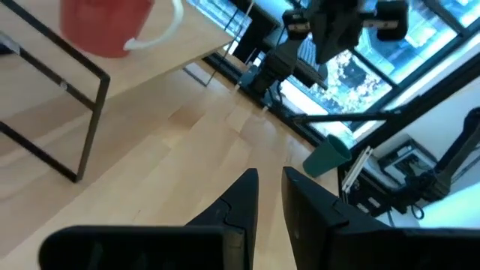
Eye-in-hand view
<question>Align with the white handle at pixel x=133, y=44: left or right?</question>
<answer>Left</answer>
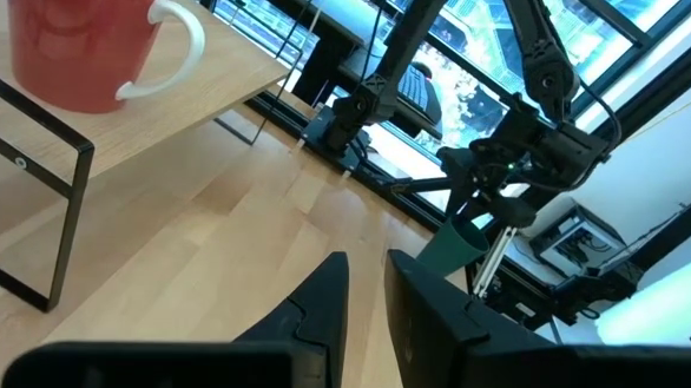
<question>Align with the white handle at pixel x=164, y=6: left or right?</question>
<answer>Left</answer>
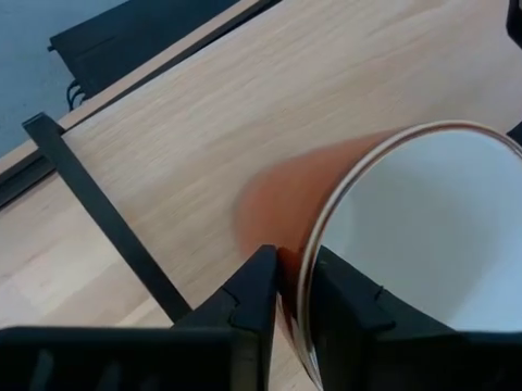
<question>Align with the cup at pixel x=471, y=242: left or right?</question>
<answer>Right</answer>
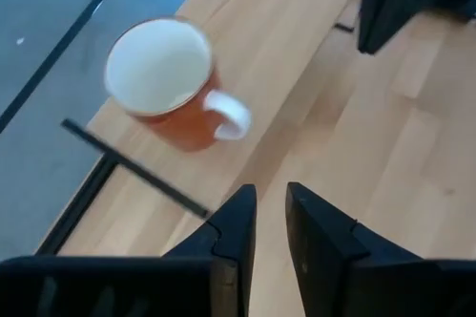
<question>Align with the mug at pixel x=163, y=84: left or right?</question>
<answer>Left</answer>
